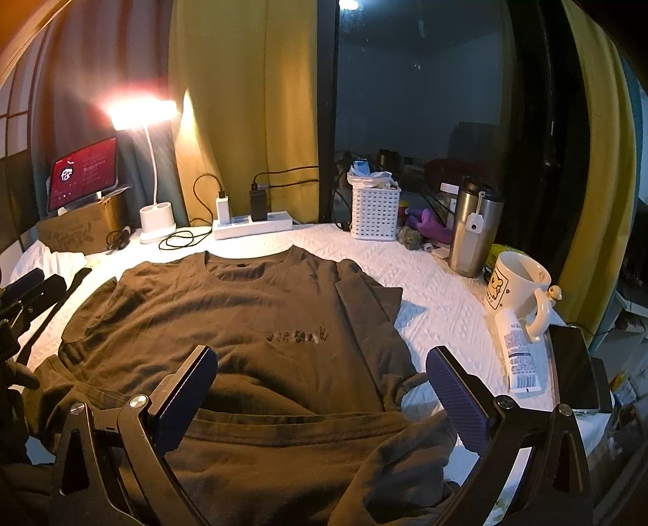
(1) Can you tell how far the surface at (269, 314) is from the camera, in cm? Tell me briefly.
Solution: Approximately 31.8 cm.
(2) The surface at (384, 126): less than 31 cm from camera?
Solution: no
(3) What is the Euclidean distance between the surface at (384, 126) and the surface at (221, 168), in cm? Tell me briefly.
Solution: approx 42.8 cm
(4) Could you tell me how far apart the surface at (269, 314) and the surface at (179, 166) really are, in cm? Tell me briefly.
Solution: Somewhere around 46.0 cm.
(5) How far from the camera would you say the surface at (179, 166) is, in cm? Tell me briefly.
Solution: Maybe 49.6 cm.
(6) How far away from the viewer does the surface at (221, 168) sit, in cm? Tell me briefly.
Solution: Looks like 50.9 cm.
